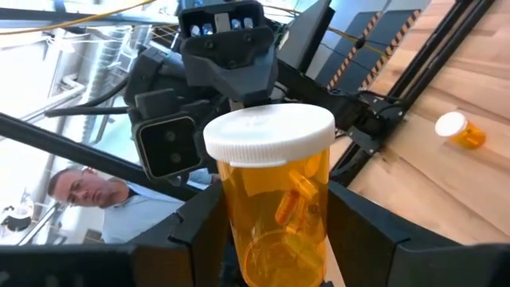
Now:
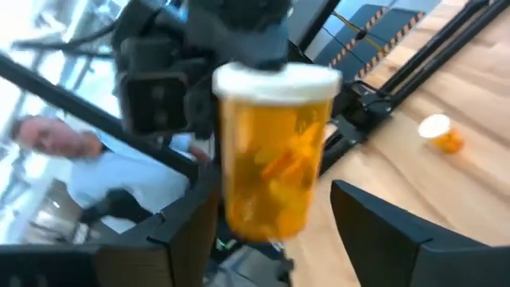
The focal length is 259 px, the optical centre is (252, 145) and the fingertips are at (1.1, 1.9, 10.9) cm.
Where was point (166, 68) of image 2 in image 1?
[174, 114]
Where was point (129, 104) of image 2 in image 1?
[144, 151]
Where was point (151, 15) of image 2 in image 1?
[157, 67]
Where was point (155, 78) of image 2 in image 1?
[166, 123]
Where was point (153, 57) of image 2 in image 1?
[162, 105]
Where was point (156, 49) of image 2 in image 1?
[163, 98]
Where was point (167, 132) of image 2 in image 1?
[182, 171]
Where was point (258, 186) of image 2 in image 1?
[270, 231]
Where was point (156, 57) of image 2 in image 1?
[164, 105]
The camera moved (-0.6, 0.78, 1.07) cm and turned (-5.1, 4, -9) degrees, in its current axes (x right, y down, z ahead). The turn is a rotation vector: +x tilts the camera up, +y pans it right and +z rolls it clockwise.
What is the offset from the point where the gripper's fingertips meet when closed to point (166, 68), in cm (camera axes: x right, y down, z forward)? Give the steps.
Match in image 1: (174, 114)
Lens distortion: small
Corrected for the turn = (174, 114) rotated by (5.1, -4, 9) degrees = (160, 76)
Shift in y = 76 - 68 = 8 px, too small to triangulate
Depth ≈ 17.9 cm
Right of the camera = (x - centre x) * depth / focal length = (166 - 252) * 17.9 / 259 = -5.9 cm
Down from the camera = (y - centre y) * depth / focal length = (68 - 145) * 17.9 / 259 = -5.3 cm
From the fingertips = (right, down, depth) - fingertips = (-5.9, -5.3, 17.9) - (1.1, 1.9, 10.9) = (-7.0, -7.2, 7.0) cm
Would closing now pinch that exact spot? no
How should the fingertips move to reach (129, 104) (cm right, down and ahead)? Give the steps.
Match in image 1: (144, 151)
Lens distortion: small
Corrected for the turn = (144, 151) rotated by (5.1, -4, 9) degrees = (124, 109)
Shift in x = 124 - 129 = -5 px, too small to triangulate
Depth ≈ 17.1 cm
Right of the camera = (x - centre x) * depth / focal length = (129 - 252) * 17.1 / 259 = -8.1 cm
Down from the camera = (y - centre y) * depth / focal length = (104 - 145) * 17.1 / 259 = -2.7 cm
From the fingertips = (right, down, depth) - fingertips = (-8.1, -2.7, 17.1) - (1.1, 1.9, 10.9) = (-9.2, -4.6, 6.2) cm
Would closing now pinch that exact spot? no
